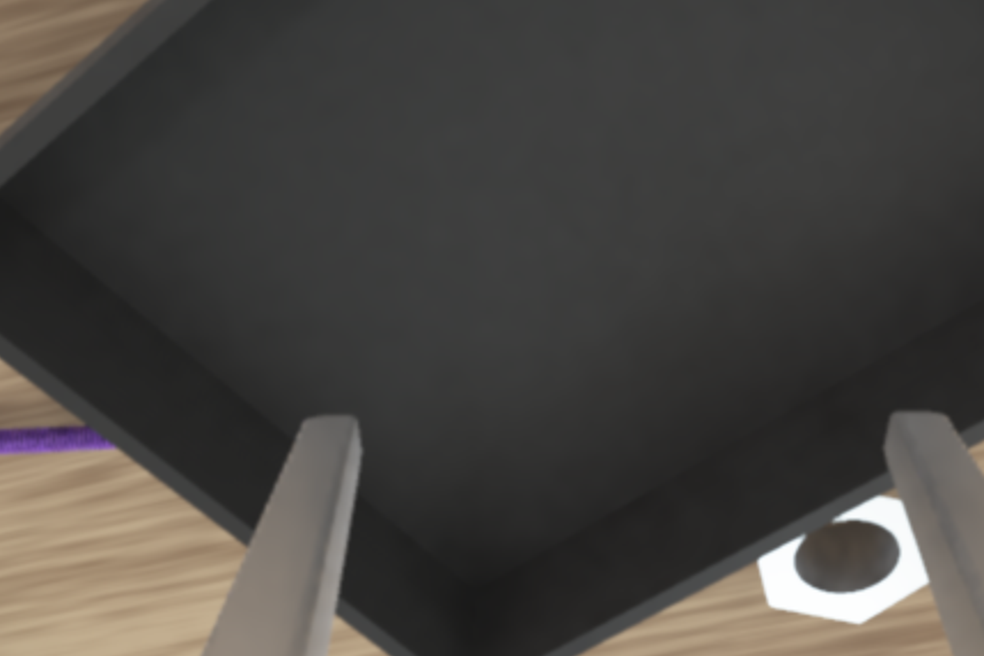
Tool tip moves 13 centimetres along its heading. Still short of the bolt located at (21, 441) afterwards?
no
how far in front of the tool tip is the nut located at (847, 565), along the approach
7.2 centimetres
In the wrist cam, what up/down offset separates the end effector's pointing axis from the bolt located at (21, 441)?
down: 8.0 centimetres
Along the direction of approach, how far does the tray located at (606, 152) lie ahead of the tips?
8.5 centimetres
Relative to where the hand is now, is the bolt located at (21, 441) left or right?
left
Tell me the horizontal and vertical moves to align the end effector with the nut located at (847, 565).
right: 6.3 centimetres, down: 11.1 centimetres
